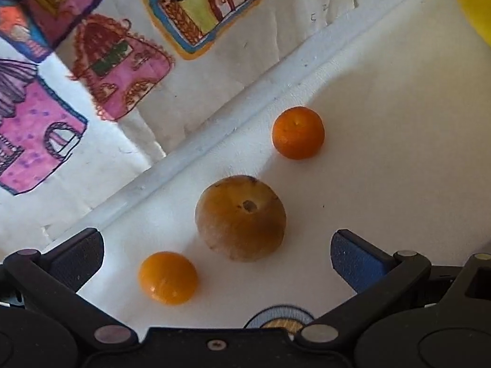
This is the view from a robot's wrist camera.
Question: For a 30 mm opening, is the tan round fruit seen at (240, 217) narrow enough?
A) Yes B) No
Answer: B

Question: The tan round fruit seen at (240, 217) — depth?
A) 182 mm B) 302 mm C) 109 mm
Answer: A

